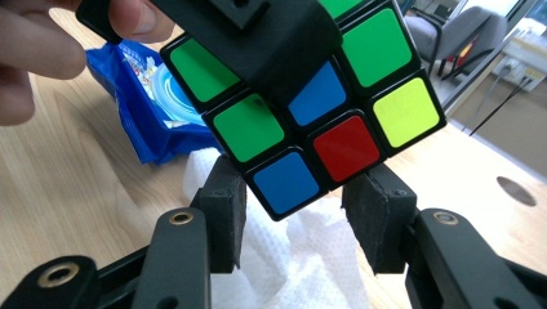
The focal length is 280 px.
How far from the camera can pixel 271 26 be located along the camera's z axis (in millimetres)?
44

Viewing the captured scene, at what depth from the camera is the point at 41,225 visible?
152 millimetres

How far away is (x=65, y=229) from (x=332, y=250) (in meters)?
0.166

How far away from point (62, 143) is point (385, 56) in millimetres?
217

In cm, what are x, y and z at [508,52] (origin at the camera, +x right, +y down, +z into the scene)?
(100.5, -43.6, 118.4)

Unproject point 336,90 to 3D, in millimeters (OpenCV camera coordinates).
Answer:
(18, -18, 80)

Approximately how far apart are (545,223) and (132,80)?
447 mm

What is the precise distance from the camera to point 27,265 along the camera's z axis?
0.449ft

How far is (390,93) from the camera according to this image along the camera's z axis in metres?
0.070

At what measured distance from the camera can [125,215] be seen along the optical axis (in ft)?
0.561

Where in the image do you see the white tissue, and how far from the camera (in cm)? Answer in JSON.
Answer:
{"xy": [303, 256], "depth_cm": 18.9}

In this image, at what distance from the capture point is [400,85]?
2.74 inches

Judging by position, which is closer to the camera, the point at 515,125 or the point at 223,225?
the point at 223,225

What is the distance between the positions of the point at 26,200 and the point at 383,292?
22.7 centimetres

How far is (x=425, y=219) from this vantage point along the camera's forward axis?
0.066 metres

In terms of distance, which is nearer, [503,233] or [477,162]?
[503,233]

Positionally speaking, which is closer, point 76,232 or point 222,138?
point 222,138

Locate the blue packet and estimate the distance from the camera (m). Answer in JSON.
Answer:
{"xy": [145, 102], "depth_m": 0.188}

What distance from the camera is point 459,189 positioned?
1.032 ft
